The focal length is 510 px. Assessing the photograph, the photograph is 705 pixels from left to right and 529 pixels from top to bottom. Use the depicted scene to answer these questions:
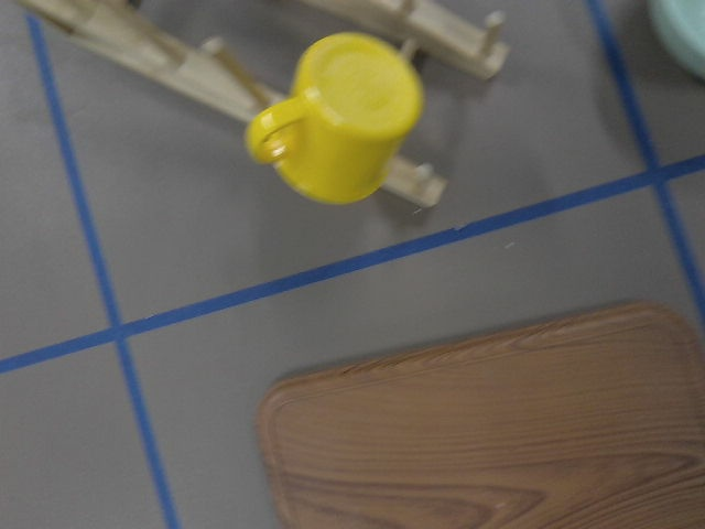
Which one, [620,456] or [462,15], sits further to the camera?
[462,15]

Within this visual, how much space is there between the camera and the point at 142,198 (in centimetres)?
38.3

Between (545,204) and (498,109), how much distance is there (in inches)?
2.90

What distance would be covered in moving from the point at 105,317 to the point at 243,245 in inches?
4.75

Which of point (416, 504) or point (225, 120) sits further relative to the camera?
point (225, 120)

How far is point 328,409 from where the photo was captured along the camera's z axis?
0.355m

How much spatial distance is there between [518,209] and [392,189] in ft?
0.290

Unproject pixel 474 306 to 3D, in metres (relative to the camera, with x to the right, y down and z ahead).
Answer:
(0.085, 0.028, 0.357)

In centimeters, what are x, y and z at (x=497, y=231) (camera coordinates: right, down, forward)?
(10.1, -2.4, 35.6)

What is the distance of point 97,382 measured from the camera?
386 millimetres

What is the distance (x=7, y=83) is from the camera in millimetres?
395

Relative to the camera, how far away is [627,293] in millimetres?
346

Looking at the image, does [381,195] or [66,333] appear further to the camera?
[66,333]

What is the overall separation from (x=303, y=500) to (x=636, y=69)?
37.7cm

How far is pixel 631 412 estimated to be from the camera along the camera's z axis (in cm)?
33.2

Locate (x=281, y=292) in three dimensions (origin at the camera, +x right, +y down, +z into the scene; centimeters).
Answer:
(-5.2, 1.9, 37.2)

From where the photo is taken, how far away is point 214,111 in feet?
1.238

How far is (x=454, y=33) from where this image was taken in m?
0.345

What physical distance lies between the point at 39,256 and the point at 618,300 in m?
0.424

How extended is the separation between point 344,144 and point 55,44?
29.0cm

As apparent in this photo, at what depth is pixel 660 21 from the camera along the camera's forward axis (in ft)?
1.111
